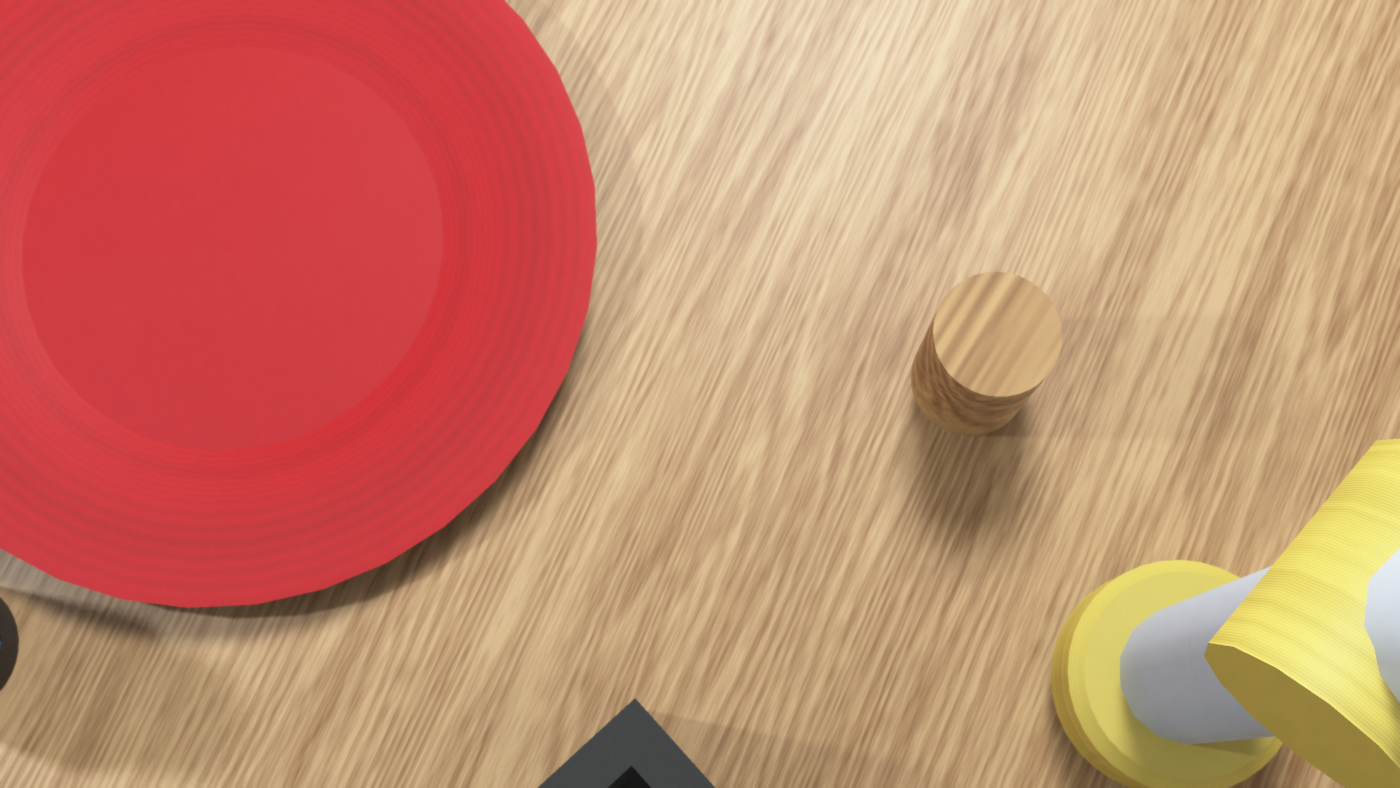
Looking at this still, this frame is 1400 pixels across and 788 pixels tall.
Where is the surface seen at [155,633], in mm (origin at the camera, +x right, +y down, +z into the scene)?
(-171, 75, 569)

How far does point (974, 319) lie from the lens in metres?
0.528

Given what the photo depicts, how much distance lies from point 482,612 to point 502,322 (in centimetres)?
9.2

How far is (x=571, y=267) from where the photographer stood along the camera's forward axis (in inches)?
22.81

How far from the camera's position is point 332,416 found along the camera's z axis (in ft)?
1.900

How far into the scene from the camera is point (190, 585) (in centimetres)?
55.8

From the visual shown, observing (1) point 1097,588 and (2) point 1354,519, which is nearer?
(2) point 1354,519

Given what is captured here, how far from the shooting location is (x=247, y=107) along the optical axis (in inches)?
23.68

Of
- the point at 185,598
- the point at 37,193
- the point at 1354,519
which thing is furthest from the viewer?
the point at 37,193

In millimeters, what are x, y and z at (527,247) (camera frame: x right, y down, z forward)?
(-56, -47, 583)

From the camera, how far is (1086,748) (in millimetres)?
542

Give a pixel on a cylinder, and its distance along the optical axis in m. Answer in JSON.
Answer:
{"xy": [985, 353], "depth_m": 0.526}

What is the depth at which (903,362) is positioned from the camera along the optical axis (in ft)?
1.924

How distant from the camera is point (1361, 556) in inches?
13.93

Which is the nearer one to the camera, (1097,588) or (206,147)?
(1097,588)

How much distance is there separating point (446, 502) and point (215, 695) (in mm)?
94

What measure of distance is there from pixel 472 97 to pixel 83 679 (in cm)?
22.3

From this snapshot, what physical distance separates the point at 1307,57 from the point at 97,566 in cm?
42.7
